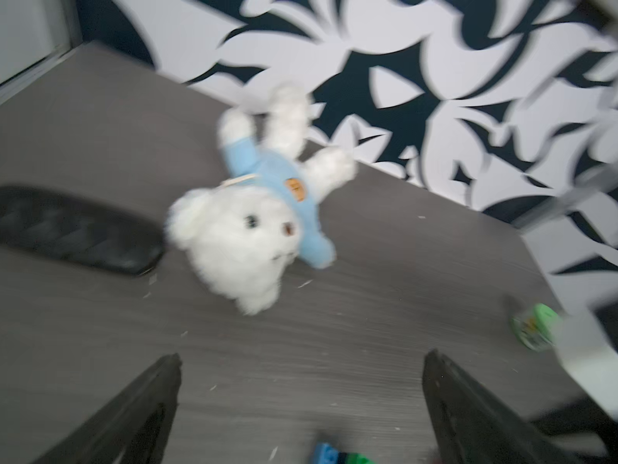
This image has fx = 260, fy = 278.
Roughly how much farther back than the point at (162, 416) is the point at (271, 110) (cm)? Round it.
=> 28
Which of the point at (261, 393) and the point at (433, 78) is at the front, depth-wise?
=> point at (261, 393)
camera to the point at (321, 343) distance pls
Measure in cm. Round it.
=> 33
Out of the point at (112, 379) and the point at (532, 365), which is closer in?
=> point at (112, 379)
Compute the norm of the vector from the point at (162, 416) to the point at (271, 110). Measure in cm. Round it.
=> 36
